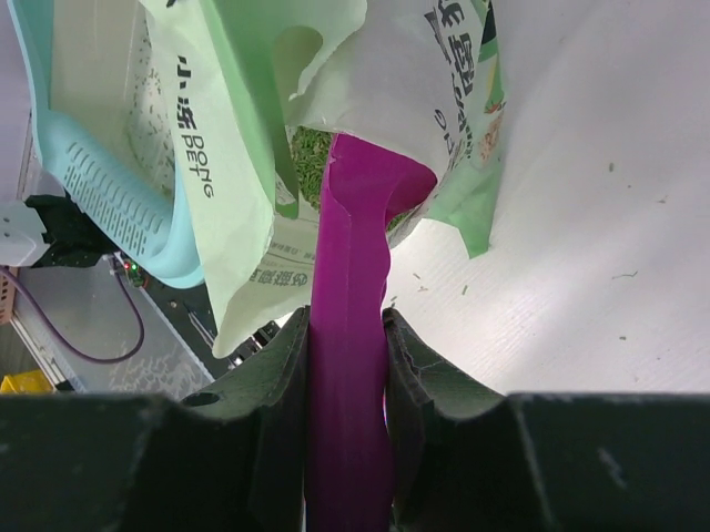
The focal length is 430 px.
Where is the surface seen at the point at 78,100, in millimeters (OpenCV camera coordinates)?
(-337, -204, 522)

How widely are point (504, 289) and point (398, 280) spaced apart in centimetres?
10.1

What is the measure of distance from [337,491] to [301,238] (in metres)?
0.119

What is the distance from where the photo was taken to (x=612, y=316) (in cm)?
33.5

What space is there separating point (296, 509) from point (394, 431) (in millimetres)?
27

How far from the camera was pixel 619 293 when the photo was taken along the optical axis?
1.080 ft

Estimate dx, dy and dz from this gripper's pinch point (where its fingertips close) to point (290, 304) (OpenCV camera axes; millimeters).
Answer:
(-32, 2, 78)

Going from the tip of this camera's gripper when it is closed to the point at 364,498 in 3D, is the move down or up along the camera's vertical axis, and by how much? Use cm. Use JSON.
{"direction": "down", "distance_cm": 3.7}

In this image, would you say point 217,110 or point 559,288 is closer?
point 217,110

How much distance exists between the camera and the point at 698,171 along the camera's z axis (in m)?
0.288

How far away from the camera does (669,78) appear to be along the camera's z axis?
0.936 feet

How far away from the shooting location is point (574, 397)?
3.5cm

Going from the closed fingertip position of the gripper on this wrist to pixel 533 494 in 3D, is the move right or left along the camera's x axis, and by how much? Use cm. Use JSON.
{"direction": "right", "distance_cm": 1.6}

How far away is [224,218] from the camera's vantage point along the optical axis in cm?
20.7

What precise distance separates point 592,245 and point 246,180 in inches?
10.72

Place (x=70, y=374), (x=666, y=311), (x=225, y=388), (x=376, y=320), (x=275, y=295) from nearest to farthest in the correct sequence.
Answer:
(x=225, y=388) → (x=376, y=320) → (x=275, y=295) → (x=666, y=311) → (x=70, y=374)

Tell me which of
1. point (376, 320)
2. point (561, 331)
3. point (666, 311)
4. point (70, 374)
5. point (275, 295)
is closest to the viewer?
point (376, 320)

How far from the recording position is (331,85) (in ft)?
0.487

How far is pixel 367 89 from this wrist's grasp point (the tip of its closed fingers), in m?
0.080

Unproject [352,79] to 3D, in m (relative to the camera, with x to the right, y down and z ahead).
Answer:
(-0.001, -0.065, 0.150)

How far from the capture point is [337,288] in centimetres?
12.4

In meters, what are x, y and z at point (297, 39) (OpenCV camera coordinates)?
(-0.020, -0.081, 0.152)

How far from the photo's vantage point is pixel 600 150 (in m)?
0.315

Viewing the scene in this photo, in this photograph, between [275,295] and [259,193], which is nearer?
[259,193]

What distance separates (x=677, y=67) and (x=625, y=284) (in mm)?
151

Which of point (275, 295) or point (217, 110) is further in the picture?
point (275, 295)

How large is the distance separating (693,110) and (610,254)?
107 mm
